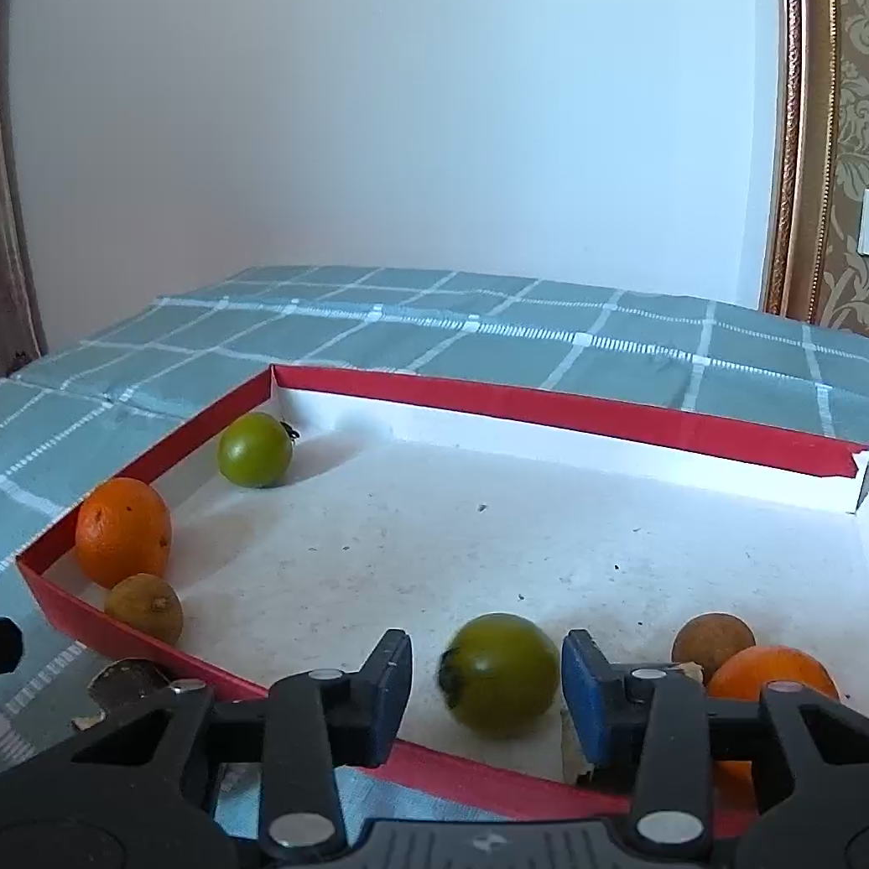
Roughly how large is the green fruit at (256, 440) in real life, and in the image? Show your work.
Actual span ≈ 3.5 cm
Edge pixels: (246, 488), (263, 412)
Span in the image = √((263 − 246)² + (488 − 412)²) = 78 px
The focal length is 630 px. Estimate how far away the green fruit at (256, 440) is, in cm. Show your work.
Depth = focal length × actual span ÷ span in the image = 630 × 3.5 ÷ 78 = 28.3 cm
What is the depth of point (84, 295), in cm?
88.9
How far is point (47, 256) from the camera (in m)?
0.851
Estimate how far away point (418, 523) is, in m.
0.257
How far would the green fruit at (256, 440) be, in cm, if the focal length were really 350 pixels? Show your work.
Depth = focal length × actual span ÷ span in the image = 350 × 3.5 ÷ 78 = 15.7 cm
